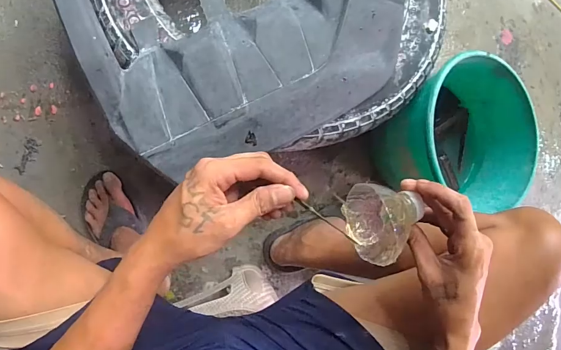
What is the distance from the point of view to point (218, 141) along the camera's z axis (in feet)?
1.493

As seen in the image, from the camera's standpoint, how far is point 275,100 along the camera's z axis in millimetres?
461

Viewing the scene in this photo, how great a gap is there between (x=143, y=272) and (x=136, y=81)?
9.37 inches

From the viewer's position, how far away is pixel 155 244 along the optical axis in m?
0.289

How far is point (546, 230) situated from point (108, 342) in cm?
45.7

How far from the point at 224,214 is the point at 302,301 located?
23.0cm

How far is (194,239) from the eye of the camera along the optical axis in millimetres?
292

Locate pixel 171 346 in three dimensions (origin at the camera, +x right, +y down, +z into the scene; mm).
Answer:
(-121, 201, 391)

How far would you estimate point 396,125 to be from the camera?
0.629 meters

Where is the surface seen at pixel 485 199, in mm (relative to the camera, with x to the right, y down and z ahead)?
(397, 44, 645)

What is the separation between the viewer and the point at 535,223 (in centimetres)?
35.1

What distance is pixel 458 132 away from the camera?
73.5cm

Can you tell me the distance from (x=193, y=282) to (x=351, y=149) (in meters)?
0.412

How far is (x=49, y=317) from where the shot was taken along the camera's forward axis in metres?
0.302

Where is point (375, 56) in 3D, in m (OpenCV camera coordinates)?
(0.136, -0.163, 0.494)

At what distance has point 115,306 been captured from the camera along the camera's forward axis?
0.934ft
